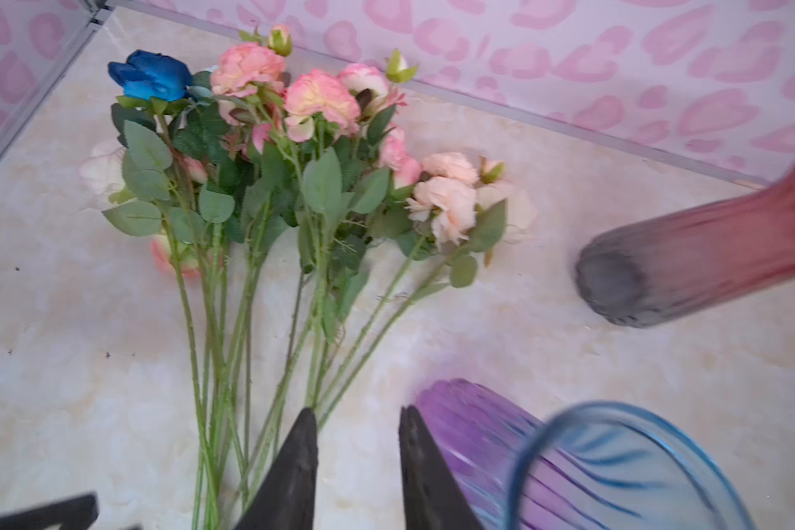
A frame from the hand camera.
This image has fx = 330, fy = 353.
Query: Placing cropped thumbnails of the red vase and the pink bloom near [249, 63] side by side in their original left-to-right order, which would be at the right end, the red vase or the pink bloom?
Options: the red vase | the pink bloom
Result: the red vase
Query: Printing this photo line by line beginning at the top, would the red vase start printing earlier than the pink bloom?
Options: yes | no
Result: no
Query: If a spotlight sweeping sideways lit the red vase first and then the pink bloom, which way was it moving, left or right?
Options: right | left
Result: left
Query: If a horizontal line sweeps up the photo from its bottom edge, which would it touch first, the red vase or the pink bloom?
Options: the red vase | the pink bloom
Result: the red vase
